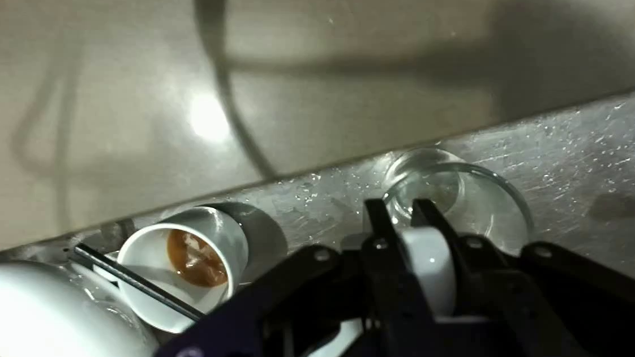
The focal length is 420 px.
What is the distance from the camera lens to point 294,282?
10.8cm

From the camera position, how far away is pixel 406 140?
0.482 feet

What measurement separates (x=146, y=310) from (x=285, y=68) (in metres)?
0.247

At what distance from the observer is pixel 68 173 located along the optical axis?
6.66 inches

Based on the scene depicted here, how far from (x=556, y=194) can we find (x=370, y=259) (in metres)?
0.271

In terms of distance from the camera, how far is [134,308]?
312 millimetres

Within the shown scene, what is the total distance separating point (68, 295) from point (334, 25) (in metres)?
0.255

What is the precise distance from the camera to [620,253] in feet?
1.066

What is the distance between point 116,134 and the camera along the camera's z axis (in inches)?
6.41

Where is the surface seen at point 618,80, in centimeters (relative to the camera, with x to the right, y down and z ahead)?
(9.8, -3.2, 13.3)

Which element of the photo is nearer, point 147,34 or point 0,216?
point 147,34

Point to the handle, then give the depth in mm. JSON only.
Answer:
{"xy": [433, 268], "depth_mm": 125}

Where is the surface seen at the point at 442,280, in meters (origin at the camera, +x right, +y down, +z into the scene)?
(0.038, 0.031, 0.124)

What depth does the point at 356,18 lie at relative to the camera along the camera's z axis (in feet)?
0.466

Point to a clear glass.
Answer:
[473,199]

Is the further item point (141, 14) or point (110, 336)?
point (110, 336)

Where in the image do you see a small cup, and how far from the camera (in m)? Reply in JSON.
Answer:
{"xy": [184, 268], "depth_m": 0.363}

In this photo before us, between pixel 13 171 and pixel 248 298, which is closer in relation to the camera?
pixel 248 298

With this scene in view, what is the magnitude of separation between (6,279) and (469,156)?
1.099 feet

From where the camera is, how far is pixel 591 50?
0.133m
